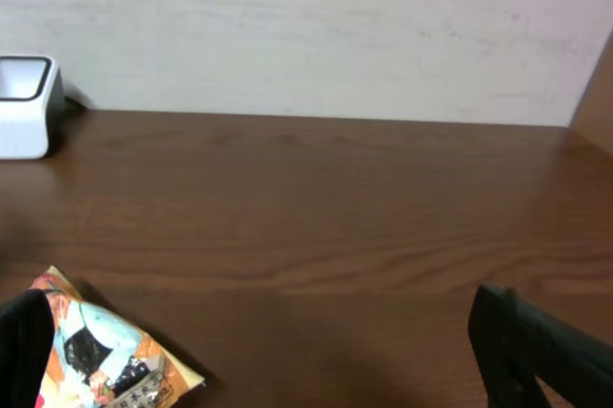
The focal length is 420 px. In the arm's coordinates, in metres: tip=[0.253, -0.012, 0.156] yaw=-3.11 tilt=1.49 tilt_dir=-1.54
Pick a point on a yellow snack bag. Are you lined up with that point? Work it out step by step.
Yellow snack bag: pixel (113, 370)
Going straight down, the gripper lands: below the picture
Gap right in the picture ≈ -0.069 m
Gap up in the picture ≈ 0.071 m
Picture right, in the arm's axes = (cos(yaw), sin(yaw)) = (cos(-3.11), sin(-3.11)) = (-1.000, -0.032)
Picture up, in the arm's axes = (-sin(yaw), cos(yaw)) = (0.032, -1.000)
Move = gap right · picture right + gap up · picture up = -0.069 · (-1.000, -0.032) + 0.071 · (0.032, -1.000) = (0.071, -0.069) m
Goal = tip + move = (0.253, -0.012) + (0.071, -0.069) = (0.324, -0.081) m
Length of the move = √(0.071² + (-0.069)²) = 0.099 m
Lined up (within 0.02 m)? 0.099 ≥ 0.02, so no
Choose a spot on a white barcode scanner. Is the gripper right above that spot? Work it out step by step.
White barcode scanner: pixel (14, 105)
Going straight down, the gripper lands: below the picture
Gap right in the picture ≈ -0.258 m
Gap up in the picture ≈ 0.357 m
Picture right, in the arm's axes = (cos(yaw), sin(yaw)) = (cos(-3.11), sin(-3.11)) = (-1.000, -0.032)
Picture up, in the arm's axes = (-sin(yaw), cos(yaw)) = (0.032, -1.000)
Move = gap right · picture right + gap up · picture up = -0.258 · (-1.000, -0.032) + 0.357 · (0.032, -1.000) = (0.269, -0.349) m
Goal = tip + move = (0.253, -0.012) + (0.269, -0.349) = (0.522, -0.361) m
Length of the move = √(0.269² + (-0.349)²) = 0.441 m
Lined up (within 0.02 m)? 0.441 ≥ 0.02, so no
